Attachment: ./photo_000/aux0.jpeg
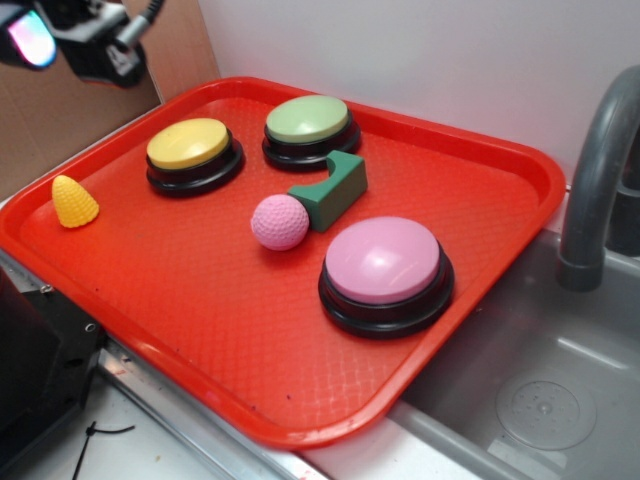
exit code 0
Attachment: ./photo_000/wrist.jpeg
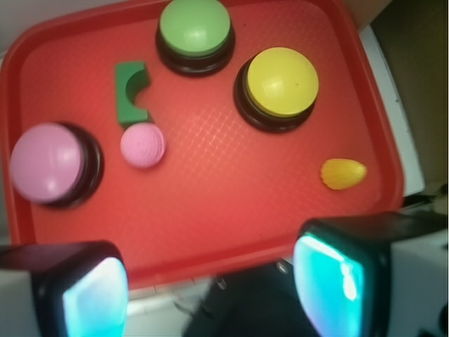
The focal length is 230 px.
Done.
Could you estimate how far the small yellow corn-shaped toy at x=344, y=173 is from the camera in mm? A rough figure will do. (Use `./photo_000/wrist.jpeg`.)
I'd estimate 222 mm.
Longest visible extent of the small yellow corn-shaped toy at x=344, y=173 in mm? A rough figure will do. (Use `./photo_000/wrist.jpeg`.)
Roughly 44 mm.
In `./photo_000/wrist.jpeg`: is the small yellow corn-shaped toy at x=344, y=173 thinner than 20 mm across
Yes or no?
no
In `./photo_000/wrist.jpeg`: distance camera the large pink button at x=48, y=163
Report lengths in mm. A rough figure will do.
I'd estimate 203 mm.
